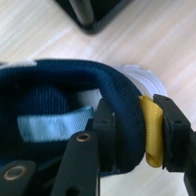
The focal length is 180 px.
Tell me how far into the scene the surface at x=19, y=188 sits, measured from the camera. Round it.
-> 2 inches
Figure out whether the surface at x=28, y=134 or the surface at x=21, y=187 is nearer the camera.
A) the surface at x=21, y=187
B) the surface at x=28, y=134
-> A
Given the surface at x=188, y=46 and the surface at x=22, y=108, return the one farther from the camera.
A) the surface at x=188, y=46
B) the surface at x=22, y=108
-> A
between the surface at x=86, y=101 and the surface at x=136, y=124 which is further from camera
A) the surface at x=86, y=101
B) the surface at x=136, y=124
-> A
